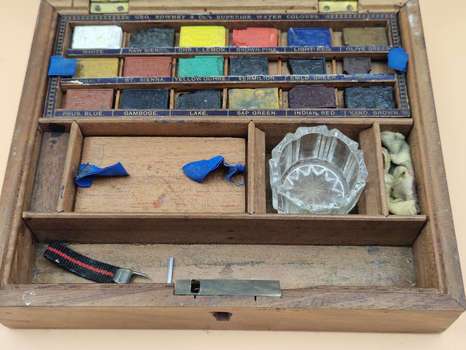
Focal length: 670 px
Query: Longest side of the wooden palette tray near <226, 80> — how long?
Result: 7.8 in
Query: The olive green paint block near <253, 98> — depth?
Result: 14.6 in
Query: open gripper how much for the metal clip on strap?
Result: 0.4 in
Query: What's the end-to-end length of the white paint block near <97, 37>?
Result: 1.1 in
